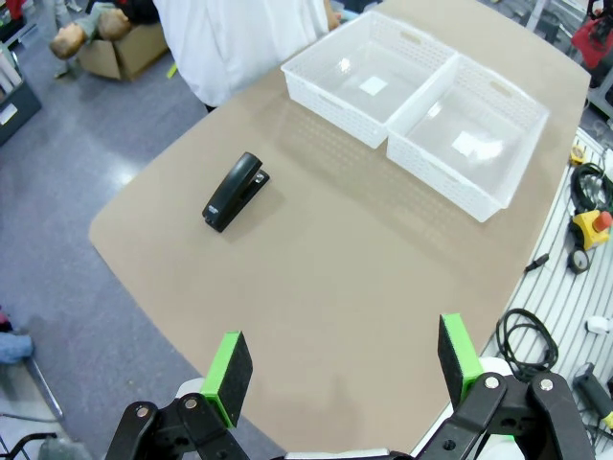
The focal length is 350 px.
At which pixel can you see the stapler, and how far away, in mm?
(235,190), 482 mm

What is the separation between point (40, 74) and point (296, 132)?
3087mm

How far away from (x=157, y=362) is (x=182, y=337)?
101.2 centimetres

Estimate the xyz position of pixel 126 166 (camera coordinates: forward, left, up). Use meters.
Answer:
(1.685, 0.977, 0.374)

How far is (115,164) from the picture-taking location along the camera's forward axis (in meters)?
1.693

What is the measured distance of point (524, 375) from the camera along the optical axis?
1.685ft

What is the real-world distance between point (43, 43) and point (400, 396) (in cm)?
412.8

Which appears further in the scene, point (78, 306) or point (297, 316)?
point (78, 306)

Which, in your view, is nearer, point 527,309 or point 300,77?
point 300,77

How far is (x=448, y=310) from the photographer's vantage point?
45.7cm

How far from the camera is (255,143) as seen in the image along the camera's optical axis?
1.887ft

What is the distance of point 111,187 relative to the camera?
1.631 meters

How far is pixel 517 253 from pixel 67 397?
173.0cm

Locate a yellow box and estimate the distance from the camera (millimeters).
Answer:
[586,225], 597 millimeters

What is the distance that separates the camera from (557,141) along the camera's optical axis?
590 mm

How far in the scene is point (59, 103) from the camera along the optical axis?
1.959 metres

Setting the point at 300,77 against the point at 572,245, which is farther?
the point at 572,245

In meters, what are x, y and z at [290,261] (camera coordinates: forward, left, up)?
(0.489, 0.024, -0.036)

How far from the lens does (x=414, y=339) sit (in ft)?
1.450
